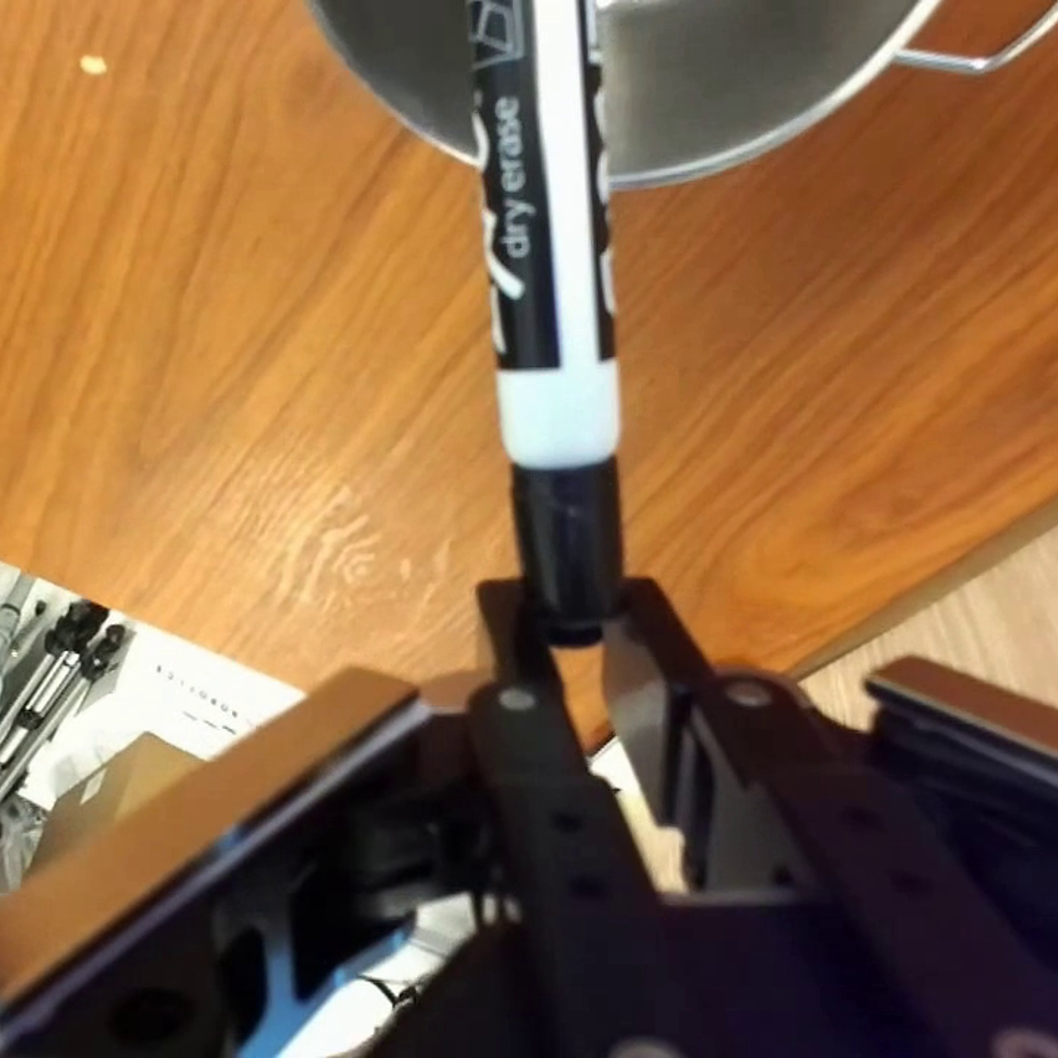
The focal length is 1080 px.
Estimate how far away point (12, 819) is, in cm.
185.0
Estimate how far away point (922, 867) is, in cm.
9.2
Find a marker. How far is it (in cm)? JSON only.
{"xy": [576, 541], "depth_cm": 15.2}
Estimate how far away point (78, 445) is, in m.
0.334
